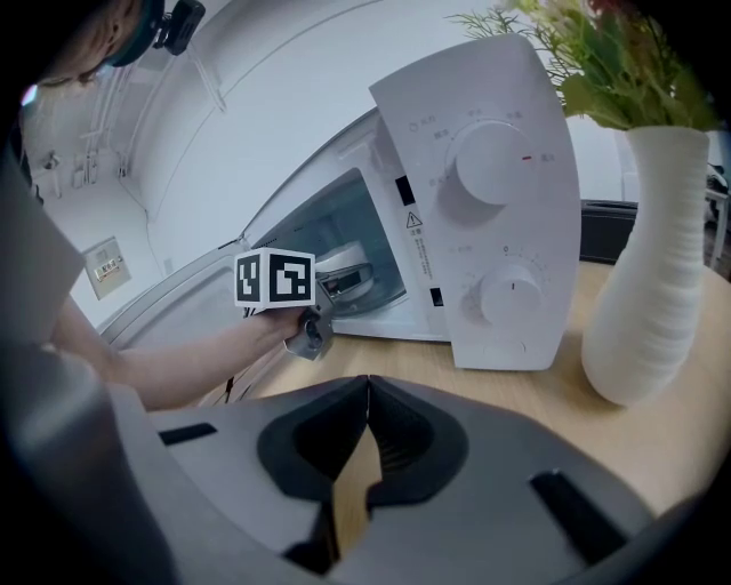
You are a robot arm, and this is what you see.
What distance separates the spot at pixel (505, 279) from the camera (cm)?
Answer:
8.5 cm
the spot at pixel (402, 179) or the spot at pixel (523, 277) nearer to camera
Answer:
The spot at pixel (523, 277)
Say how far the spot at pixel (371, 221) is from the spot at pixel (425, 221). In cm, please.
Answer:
35.6 cm
